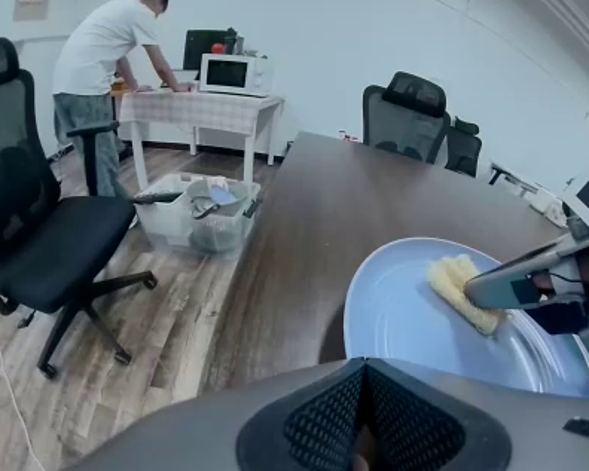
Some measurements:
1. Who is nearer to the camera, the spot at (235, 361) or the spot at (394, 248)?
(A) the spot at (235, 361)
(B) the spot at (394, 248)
A
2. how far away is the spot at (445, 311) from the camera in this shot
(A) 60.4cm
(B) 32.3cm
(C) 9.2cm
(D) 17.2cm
D
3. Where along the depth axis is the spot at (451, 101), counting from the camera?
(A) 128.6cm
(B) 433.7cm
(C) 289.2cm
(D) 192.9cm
D
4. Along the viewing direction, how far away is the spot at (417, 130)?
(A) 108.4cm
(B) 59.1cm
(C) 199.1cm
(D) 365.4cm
A
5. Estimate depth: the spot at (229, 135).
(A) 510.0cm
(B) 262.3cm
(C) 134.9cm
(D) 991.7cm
B
